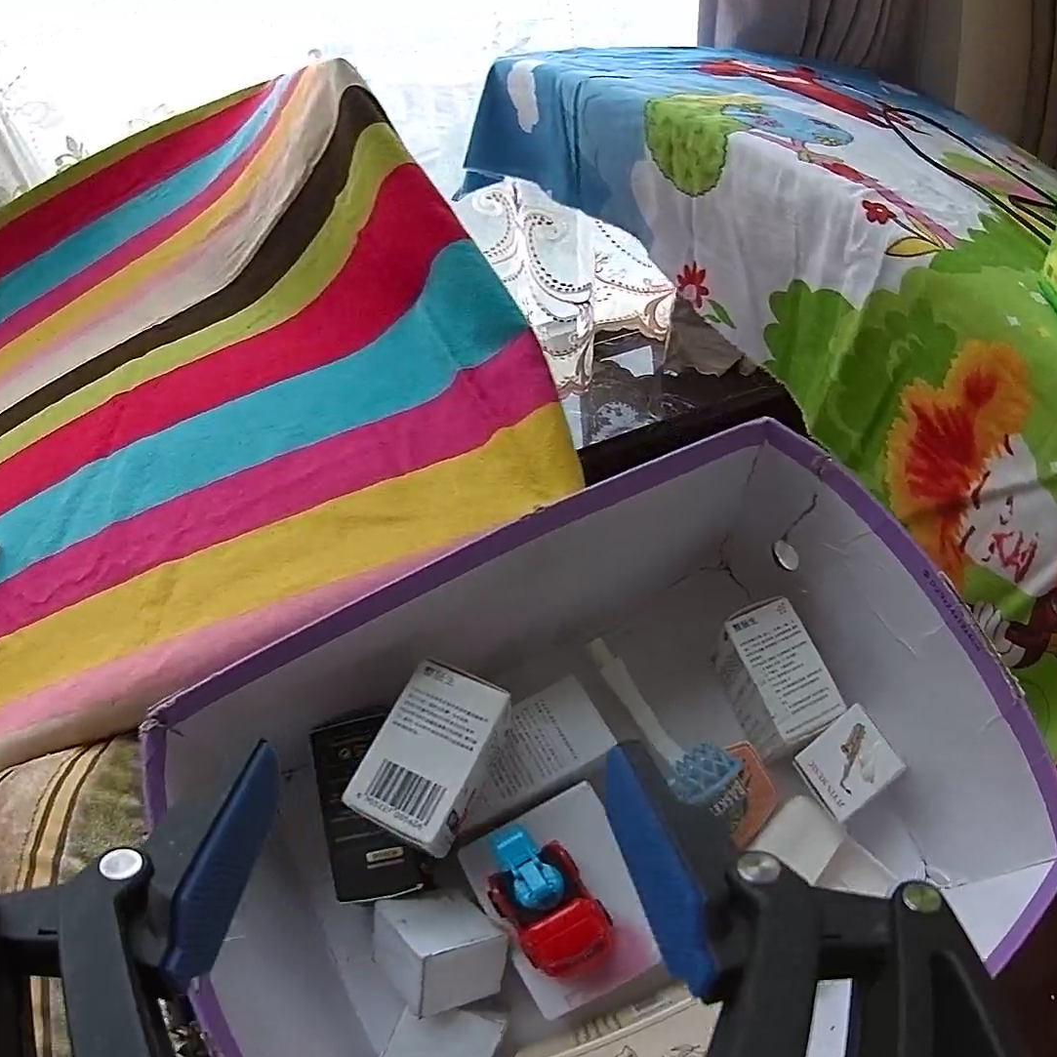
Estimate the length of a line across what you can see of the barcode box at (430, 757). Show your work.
Actual size ~ 6.7 cm
Edge pixels: (391, 830), (475, 676)
Size in pixels = sqrt((475 - 391)**2 + (830 - 676)**2) = 175 px
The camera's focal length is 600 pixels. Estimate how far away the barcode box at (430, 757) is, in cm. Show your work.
Depth = focal length * actual size / size in pixels = 600 * 6.7 / 175 = 23.0 cm
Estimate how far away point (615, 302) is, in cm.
91.4
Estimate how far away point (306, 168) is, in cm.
33.3
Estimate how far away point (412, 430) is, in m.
0.28
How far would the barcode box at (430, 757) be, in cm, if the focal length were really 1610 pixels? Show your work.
Depth = focal length * actual size / size in pixels = 1610 * 6.7 / 175 = 61.6 cm
